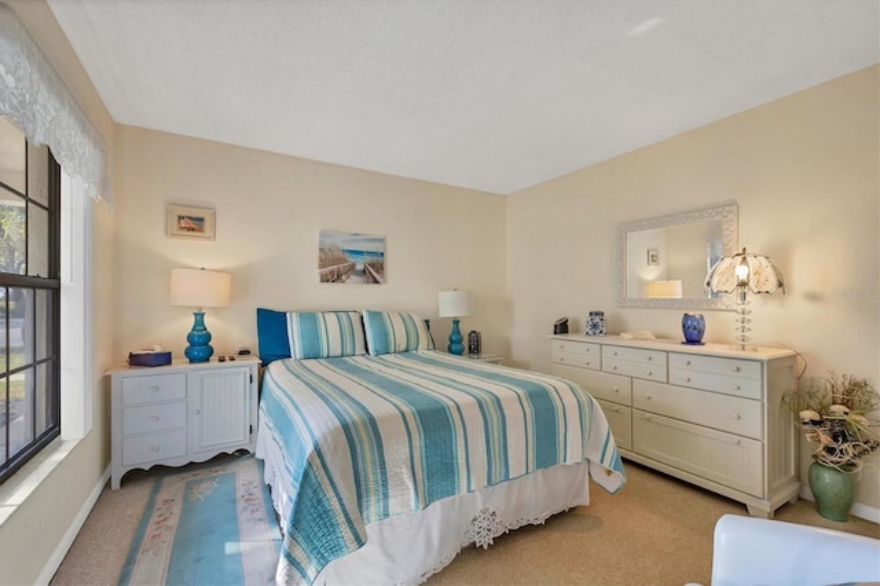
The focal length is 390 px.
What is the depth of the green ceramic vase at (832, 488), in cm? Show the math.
Opposite edges: (832, 467), (833, 521)
Actual size ≈ 28.3 cm
Size in pixels = sqrt((833 - 832)^2 + (521 - 467)^2) = 54 px
Depth = focal length * actual size / size in pixels = 390 * 28.3 / 54 = 204.4 cm
